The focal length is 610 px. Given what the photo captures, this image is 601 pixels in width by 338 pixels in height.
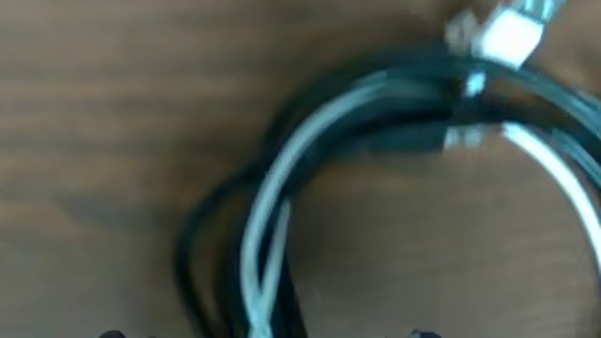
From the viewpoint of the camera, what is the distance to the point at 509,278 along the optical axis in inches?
6.97

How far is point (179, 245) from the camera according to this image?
17.0cm

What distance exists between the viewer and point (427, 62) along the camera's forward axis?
0.175 meters

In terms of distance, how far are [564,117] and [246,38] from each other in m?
0.097

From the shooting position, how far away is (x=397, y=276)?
0.174 metres

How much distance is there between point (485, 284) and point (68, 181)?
122 mm

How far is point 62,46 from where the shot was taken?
0.180m

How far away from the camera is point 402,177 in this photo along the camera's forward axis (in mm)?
181

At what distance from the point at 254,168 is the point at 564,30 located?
10.8 cm

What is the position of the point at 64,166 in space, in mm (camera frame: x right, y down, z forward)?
(-68, -1, 172)

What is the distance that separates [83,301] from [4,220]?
3.2cm

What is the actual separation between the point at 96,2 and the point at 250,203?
0.079 m

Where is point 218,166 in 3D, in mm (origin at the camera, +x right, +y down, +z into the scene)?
(-24, -1, 176)

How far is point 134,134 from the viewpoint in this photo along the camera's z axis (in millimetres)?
176

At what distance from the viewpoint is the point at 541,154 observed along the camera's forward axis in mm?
185

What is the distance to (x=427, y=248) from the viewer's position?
17.7cm

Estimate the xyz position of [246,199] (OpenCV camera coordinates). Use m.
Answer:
(-0.016, 0.009, 0.174)

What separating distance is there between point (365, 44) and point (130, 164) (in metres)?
0.080
